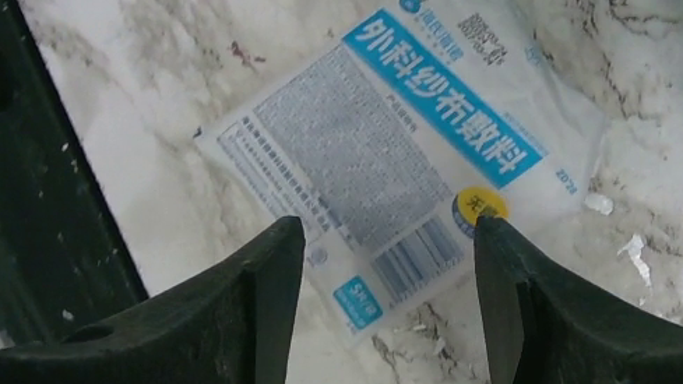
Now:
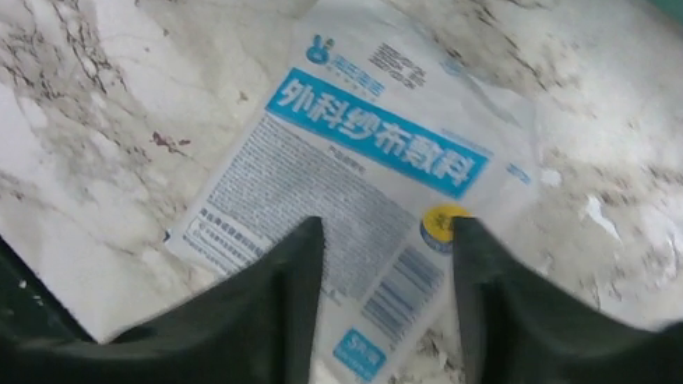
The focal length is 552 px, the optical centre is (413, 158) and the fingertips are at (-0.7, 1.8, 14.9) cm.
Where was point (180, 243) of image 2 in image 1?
[213, 144]
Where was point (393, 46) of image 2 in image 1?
[484, 19]
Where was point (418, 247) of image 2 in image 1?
[444, 220]
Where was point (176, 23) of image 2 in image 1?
out of view
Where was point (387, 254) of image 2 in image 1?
[413, 218]
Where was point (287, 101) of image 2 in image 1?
[365, 37]
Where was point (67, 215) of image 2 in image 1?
[127, 95]
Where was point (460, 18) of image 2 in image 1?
[564, 22]
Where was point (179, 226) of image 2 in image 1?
[216, 127]
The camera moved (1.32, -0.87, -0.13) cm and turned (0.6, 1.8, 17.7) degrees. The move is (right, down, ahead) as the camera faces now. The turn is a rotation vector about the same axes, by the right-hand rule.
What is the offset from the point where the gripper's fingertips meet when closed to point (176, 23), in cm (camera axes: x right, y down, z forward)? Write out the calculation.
In image 1: out of view, so can't triangulate
Depth by eye ≈ 19.5 cm
Right of the camera = (x - centre x) · depth / focal length = (176 - 413) · 19.5 / 552 = -8.4 cm
Down from the camera = (y - centre y) · depth / focal length = (23 - 158) · 19.5 / 552 = -4.8 cm
From the fingertips = (right, down, depth) - fingertips = (-8.4, -4.8, 19.5) - (-0.7, 1.8, 14.9) = (-7.7, -6.6, 4.6) cm
Would the fingertips close on that exact spot? no
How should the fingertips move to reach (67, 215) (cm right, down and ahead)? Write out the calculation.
In image 1: (127, 95)
Lens distortion: small
Without the rotation = (127, 95) rotated by (-0.6, -1.8, -17.7) degrees = (100, 194)
Shift in x = 100 - 67 = 33 px
Pixels from centre = 100 - 413 = -313 px
Depth = (focal length · move right - pixels from centre · move ahead) / shift = (552 · 1.32 - (-313) · (-0.13)) / 33 = (728.64 - 40.69) / 33 = 687.95 / 33 = 20.8 cm
Right of the camera ≈ -13.2 cm
Down from the camera ≈ 2.2 cm
From the fingertips = (right, down, depth) - fingertips = (-13.2, 2.2, 20.8) - (-0.7, 1.8, 14.9) = (-12.5, 0.4, 5.9) cm
Would the fingertips close on that exact spot? no
